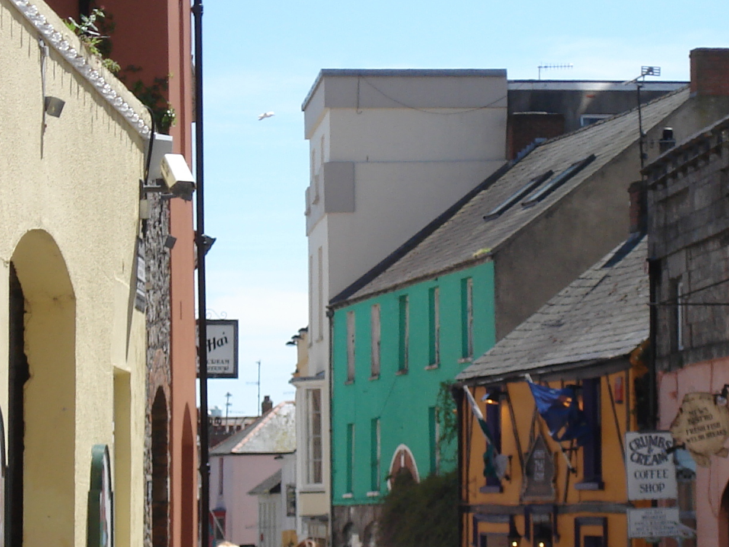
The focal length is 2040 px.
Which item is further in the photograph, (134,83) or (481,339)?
(481,339)

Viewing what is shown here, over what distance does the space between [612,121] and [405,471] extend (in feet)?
28.5

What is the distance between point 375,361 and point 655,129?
10152 mm

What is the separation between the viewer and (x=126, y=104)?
1221cm

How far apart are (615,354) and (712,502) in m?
4.14

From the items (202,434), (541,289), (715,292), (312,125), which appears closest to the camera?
(202,434)

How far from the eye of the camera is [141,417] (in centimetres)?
1298

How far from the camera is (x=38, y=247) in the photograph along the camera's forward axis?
9.95m

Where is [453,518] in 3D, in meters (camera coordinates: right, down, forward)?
(1.69, 4.62, 38.41)

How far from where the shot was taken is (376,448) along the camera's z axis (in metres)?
45.9

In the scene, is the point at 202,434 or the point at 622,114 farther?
the point at 622,114

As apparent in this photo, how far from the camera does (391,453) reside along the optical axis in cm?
4454

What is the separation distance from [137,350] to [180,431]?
3.81 metres

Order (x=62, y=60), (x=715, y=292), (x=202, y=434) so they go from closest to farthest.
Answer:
(x=62, y=60), (x=202, y=434), (x=715, y=292)

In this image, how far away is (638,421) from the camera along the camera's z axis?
27.8 metres

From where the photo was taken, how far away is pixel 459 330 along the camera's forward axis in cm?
4092

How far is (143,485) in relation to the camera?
42.6 feet

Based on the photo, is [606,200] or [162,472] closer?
[162,472]

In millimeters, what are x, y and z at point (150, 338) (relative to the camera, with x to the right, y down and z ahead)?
(-1442, 436, 13771)

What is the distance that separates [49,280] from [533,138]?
133 ft

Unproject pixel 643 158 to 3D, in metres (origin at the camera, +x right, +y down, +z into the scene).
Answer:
(4.27, -1.76, 31.21)

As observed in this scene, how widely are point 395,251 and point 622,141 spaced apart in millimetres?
10062

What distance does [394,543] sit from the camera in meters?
40.7
